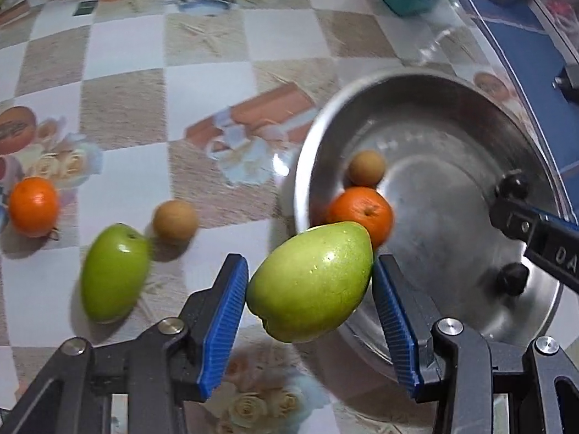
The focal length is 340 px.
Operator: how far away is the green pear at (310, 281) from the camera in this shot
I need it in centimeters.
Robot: 10.3 cm
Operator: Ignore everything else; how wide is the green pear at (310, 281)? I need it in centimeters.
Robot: 3.5 cm
